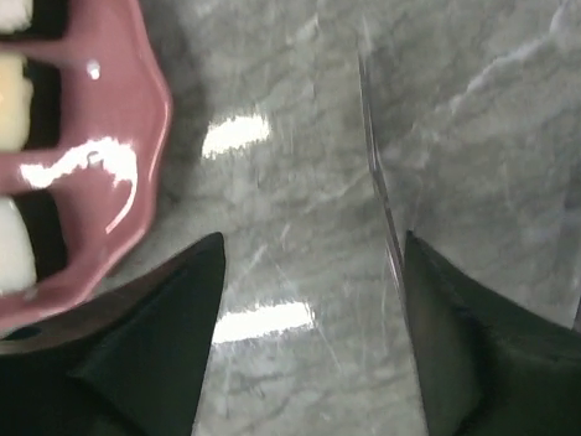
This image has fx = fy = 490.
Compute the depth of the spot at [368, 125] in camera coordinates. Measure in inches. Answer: 8.4 in
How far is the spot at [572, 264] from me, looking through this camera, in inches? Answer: 8.1 in
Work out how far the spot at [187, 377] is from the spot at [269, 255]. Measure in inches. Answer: 4.6 in
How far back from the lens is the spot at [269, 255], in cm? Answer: 23.1 cm
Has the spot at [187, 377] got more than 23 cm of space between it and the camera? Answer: No
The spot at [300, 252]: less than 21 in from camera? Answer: Yes
